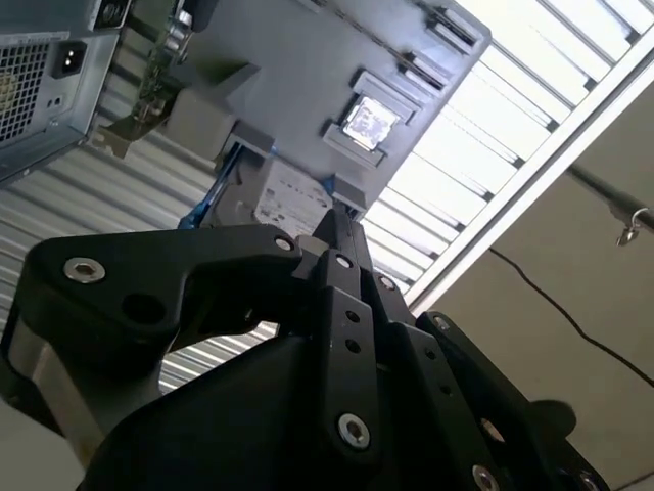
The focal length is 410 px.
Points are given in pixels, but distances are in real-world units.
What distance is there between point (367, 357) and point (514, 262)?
54.33 inches

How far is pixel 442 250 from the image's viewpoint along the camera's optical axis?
41.1 cm

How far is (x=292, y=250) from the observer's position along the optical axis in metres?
0.112

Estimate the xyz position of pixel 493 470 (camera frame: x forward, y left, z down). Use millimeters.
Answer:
(67, -28, 37)

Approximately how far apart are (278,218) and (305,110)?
109 mm

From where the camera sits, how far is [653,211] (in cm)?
46.8

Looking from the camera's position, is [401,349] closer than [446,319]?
Yes

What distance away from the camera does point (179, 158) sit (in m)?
0.362

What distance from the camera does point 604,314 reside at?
1.437 metres

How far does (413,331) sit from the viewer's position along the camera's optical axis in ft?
0.320

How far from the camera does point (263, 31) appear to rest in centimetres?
30.1

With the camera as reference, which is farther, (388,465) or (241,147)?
(241,147)

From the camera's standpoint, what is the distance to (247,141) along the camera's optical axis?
12.23 inches

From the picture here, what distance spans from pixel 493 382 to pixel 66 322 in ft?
0.298

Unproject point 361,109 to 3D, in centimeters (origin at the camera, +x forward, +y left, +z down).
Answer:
(32.0, -2.8, -10.7)

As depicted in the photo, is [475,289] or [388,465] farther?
[475,289]

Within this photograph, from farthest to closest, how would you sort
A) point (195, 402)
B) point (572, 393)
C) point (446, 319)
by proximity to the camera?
point (572, 393) > point (446, 319) > point (195, 402)

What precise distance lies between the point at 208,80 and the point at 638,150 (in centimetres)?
122.9

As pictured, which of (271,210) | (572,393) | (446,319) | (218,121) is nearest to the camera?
(446,319)

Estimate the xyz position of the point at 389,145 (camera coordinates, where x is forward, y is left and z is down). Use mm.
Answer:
(342, -54, -84)

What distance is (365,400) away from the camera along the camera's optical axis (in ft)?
0.229

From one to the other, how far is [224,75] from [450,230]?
24.9cm

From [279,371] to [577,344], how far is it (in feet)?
5.831
